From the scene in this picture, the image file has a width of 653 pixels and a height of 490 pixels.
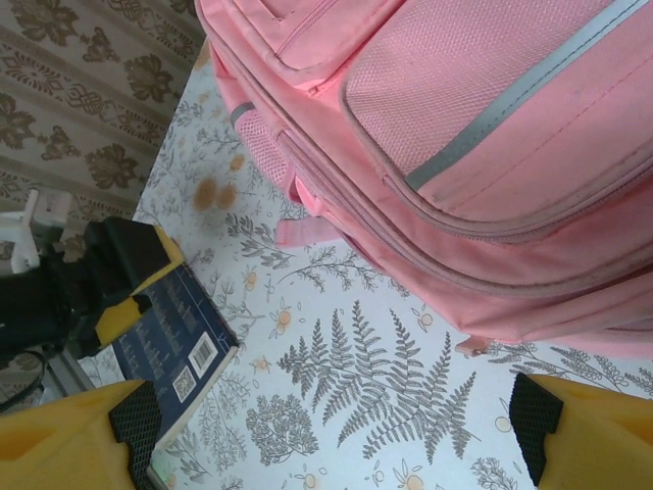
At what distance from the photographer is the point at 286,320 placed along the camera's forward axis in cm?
33.3

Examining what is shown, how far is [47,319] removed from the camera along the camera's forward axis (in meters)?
0.279

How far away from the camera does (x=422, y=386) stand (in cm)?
25.2

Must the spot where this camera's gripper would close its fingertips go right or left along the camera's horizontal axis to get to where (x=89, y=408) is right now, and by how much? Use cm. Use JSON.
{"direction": "left", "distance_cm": 4.7}

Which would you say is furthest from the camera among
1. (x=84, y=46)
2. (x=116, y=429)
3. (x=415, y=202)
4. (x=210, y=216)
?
(x=84, y=46)

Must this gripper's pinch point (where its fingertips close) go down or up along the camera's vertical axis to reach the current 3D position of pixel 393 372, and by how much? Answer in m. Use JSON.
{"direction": "down", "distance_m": 0.050}

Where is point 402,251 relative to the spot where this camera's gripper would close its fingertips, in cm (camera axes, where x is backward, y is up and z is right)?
(-11.0, 3.2, 3.6)

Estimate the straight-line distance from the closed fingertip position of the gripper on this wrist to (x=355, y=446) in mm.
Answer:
203

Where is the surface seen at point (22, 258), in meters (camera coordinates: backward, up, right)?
(-0.295, -0.011, -0.229)

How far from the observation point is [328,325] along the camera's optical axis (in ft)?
1.007

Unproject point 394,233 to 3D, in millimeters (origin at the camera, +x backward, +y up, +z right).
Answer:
(-206, 6, 33)

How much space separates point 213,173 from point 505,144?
34.8cm

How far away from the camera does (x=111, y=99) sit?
0.552m

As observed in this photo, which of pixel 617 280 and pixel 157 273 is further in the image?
pixel 157 273

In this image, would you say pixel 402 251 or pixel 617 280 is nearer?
pixel 617 280

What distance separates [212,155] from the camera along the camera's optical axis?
46.1 cm

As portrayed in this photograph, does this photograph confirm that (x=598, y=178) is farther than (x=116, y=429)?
Yes

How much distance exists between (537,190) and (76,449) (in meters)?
0.173

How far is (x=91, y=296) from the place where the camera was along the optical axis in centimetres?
28.1

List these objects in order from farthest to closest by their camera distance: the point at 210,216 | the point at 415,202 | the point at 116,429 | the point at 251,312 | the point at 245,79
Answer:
the point at 210,216 > the point at 251,312 > the point at 245,79 > the point at 415,202 > the point at 116,429

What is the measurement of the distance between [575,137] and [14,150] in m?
0.596

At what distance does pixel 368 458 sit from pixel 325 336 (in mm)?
88

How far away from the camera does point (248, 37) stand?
0.268m

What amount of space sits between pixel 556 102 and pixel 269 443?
29.7 centimetres

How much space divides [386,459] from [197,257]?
11.01 inches

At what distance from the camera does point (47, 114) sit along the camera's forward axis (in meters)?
0.504

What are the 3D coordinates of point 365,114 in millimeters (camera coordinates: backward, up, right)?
(-215, 70, 20)
